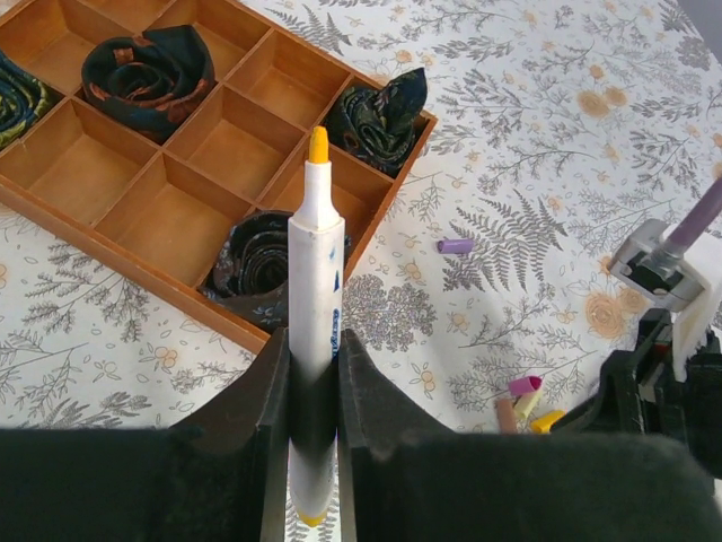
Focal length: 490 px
Prompt: Estimate depth: point (x=424, y=516). Report lengths in millimeters. No need to be exact. Return JSON.
Response: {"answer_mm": 35}

Prompt: Next: depth of point (x=437, y=35) minus depth of point (x=172, y=57). Report lengths in millimeters. No need to be exact. Return JSON.
Response: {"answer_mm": 181}

Prompt: distance from camera to point (x=659, y=372)? Report lengths in millimeters. No need to be exact. Return JSON.
Response: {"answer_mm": 256}

Prompt: Give the depth of point (x=339, y=130) relative to the camera. Report lengths in millimeters. No need to be exact. Return JSON.
Response: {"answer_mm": 407}

Prompt: Depth reading at point (x=477, y=42)? Report lengths in millimeters. No need to be exact. Return JSON.
Response: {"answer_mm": 576}

Prompt: Depth of point (x=659, y=180) from the viewer? Report lengths in millimeters. No need to be exact. Return JSON.
Response: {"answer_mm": 571}

